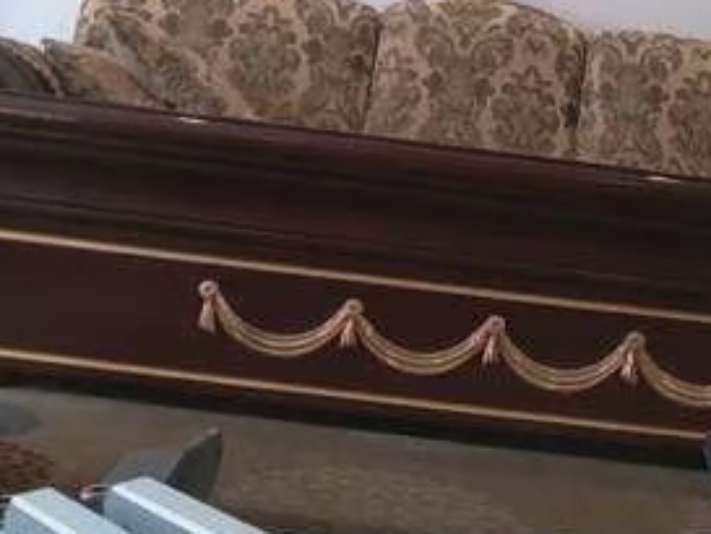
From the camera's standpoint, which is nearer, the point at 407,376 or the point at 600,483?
the point at 407,376

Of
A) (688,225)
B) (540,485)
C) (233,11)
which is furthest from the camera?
(233,11)

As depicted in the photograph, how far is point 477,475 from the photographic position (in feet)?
5.776

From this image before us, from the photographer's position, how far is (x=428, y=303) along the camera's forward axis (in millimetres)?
783

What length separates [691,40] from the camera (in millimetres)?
2527

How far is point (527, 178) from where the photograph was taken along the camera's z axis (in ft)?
2.427

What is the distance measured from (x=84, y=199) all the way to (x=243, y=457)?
3.278 feet

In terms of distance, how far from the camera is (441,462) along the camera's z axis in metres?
1.813

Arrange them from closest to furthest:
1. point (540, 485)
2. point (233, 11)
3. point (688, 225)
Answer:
point (688, 225) → point (540, 485) → point (233, 11)

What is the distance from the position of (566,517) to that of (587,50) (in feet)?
4.526

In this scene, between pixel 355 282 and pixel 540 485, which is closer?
pixel 355 282

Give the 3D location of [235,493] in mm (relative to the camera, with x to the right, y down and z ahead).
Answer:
(-173, 331, 1524)

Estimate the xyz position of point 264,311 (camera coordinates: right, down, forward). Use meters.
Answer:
(-0.069, 0.033, 0.790)

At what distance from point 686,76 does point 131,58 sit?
4.379 ft

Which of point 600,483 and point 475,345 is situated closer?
point 475,345

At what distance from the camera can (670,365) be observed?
30.68 inches

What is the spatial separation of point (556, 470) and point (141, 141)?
4.256 ft

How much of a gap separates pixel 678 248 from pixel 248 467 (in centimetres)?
105.1

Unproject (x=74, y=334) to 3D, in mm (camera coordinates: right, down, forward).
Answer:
(-215, 51, 801)

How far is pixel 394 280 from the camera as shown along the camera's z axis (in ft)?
2.564

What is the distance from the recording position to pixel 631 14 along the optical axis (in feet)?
9.111

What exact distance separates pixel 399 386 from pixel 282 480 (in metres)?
0.863

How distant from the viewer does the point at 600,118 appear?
2.492 meters
